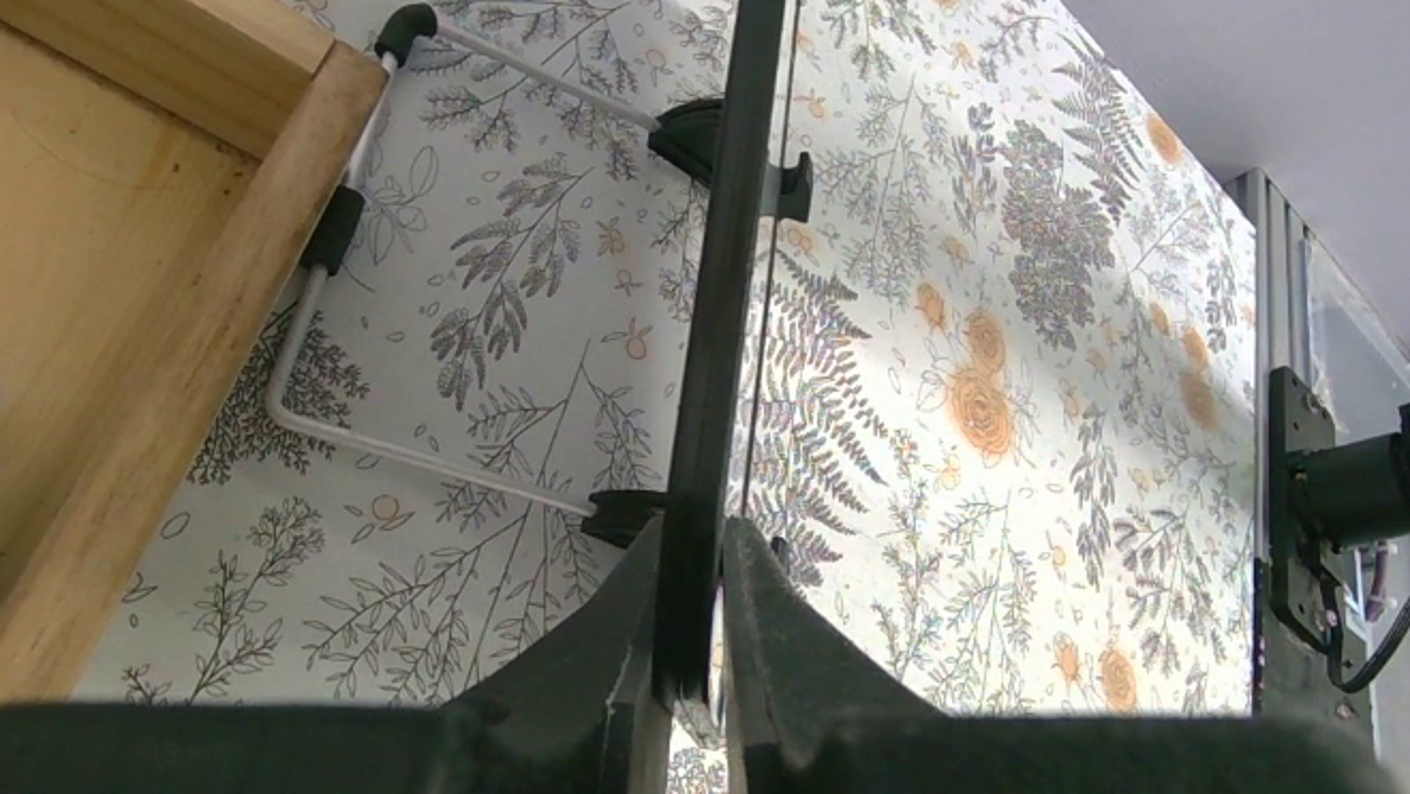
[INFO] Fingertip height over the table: 5.3 inches
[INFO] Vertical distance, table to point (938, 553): 0.0 inches
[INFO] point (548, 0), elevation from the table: 0.0 inches
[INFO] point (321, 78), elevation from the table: 2.1 inches
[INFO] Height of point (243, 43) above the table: 2.0 inches
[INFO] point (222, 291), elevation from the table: 2.1 inches
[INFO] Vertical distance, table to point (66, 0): 1.2 inches
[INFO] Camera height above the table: 10.1 inches
